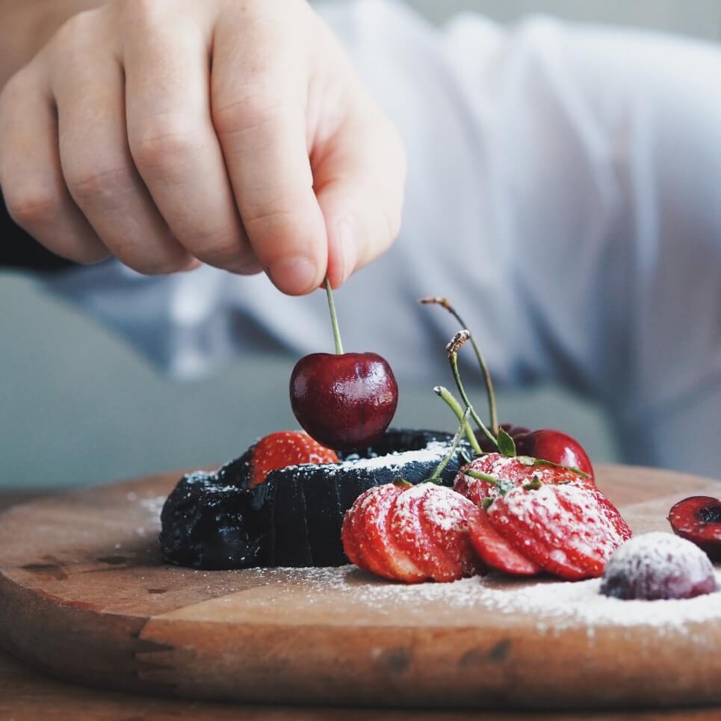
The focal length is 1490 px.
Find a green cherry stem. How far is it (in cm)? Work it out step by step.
Location: (478, 355)
Opposite edges: (442, 298), (497, 434)
Size in pixels = sqrt((497 - 442)^2 + (434 - 298)^2) = 147 px
Physical size ≈ 3.9 cm
Depth = focal length * physical size / size in pixels = 1490 * 3.9 / 147 = 39.5 cm
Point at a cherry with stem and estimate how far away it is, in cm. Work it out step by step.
Location: (343, 394)
Opposite edges: (326, 278), (358, 450)
Size in pixels = sqrt((358 - 326)^2 + (450 - 278)^2) = 175 px
Physical size ≈ 4.1 cm
Depth = focal length * physical size / size in pixels = 1490 * 4.1 / 175 = 34.9 cm
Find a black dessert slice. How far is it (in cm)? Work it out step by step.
Location: (288, 506)
Opposite edges: (162, 544), (458, 454)
Size in pixels = sqrt((458 - 162)^2 + (544 - 454)^2) = 309 px
Physical size ≈ 7.3 cm
Depth = focal length * physical size / size in pixels = 1490 * 7.3 / 309 = 35.2 cm
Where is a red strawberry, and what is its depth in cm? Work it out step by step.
Location: (561, 528)
Opposite edges: (488, 509), (621, 543)
Size in pixels = sqrt((621 - 488)^2 + (543 - 509)^2) = 137 px
Physical size ≈ 2.9 cm
Depth = focal length * physical size / size in pixels = 1490 * 2.9 / 137 = 31.5 cm
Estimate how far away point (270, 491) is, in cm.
35.3
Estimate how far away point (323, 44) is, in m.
0.390
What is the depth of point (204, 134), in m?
0.351
